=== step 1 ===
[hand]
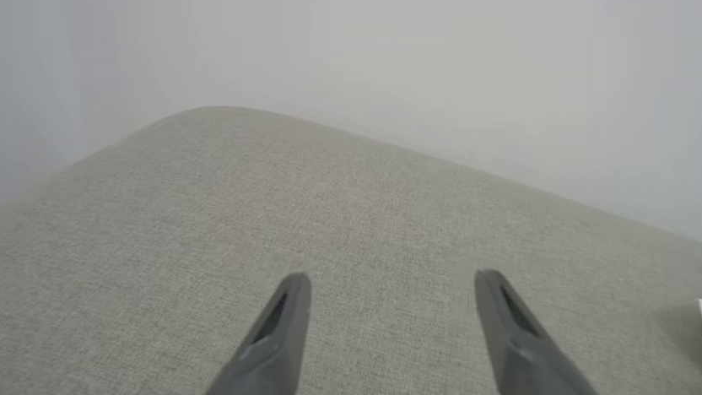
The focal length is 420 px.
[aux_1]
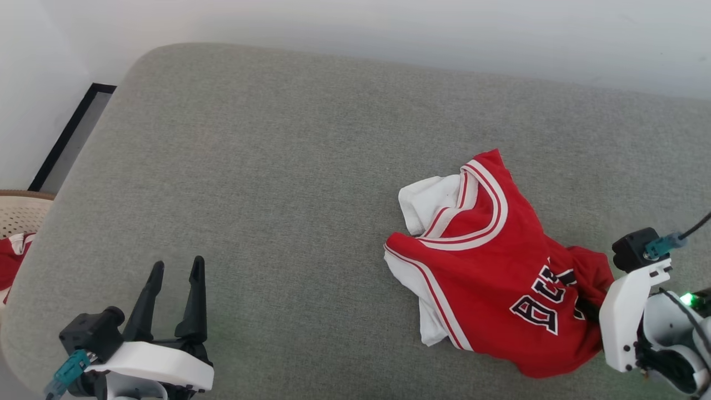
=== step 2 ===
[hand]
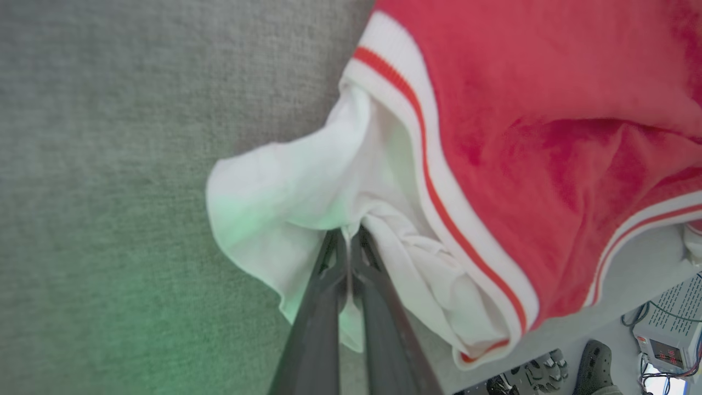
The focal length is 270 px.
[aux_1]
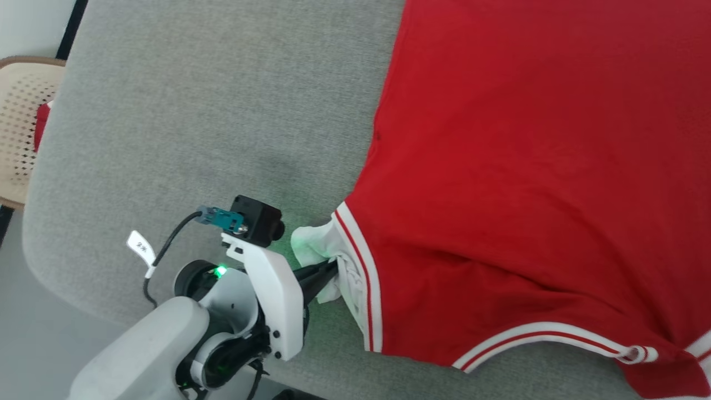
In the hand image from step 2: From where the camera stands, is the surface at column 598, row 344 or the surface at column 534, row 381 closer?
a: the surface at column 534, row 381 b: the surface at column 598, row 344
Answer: a
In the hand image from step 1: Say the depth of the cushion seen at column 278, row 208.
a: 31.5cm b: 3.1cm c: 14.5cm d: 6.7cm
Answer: a
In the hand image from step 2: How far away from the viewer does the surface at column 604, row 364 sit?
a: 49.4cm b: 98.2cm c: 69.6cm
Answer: c
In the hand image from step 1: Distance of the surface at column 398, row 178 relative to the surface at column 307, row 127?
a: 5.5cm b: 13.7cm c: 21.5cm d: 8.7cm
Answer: b
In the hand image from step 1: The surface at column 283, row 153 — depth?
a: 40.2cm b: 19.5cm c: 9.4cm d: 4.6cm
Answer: a
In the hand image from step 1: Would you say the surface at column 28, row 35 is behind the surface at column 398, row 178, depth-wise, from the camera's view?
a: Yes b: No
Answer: a
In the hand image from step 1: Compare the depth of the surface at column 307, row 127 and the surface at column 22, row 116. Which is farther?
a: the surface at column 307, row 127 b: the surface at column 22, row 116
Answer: b
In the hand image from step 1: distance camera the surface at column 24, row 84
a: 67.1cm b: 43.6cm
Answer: a
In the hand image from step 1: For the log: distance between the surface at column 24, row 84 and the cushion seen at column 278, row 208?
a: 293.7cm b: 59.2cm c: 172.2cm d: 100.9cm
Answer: b
